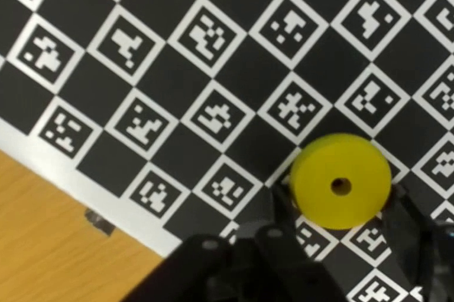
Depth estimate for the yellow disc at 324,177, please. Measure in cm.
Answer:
16
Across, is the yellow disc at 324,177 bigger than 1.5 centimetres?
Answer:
yes
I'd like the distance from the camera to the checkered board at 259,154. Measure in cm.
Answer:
16
